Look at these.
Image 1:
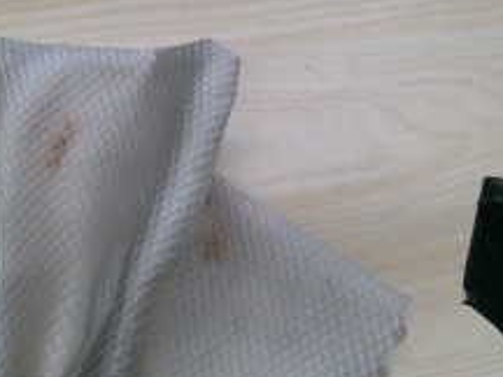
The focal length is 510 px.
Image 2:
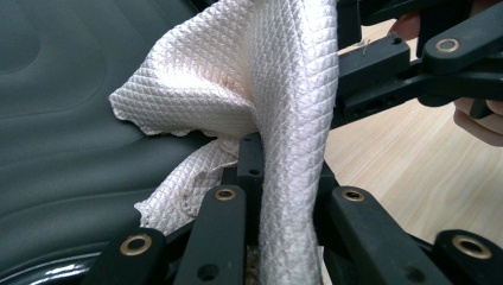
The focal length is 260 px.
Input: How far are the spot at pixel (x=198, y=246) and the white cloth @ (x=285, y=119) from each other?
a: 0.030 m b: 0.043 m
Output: b: 0.043 m
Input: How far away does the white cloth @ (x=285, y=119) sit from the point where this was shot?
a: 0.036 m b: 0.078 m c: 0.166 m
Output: b: 0.078 m
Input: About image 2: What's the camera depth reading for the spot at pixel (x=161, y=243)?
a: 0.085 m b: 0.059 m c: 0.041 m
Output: b: 0.059 m
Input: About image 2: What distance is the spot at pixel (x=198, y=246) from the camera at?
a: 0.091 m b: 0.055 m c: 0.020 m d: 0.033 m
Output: b: 0.055 m
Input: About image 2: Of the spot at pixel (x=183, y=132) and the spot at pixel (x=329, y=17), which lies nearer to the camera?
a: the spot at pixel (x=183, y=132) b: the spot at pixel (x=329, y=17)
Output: b: the spot at pixel (x=329, y=17)
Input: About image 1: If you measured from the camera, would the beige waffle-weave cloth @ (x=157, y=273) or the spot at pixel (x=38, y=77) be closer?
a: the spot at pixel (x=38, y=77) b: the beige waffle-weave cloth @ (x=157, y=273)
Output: b: the beige waffle-weave cloth @ (x=157, y=273)
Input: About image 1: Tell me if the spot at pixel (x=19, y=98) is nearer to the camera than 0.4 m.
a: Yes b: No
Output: a: Yes
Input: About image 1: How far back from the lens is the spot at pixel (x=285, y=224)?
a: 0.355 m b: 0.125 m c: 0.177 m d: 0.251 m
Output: c: 0.177 m
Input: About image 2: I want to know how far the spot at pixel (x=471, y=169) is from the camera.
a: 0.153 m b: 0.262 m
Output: b: 0.262 m
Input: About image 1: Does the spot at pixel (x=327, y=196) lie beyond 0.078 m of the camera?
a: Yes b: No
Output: a: Yes
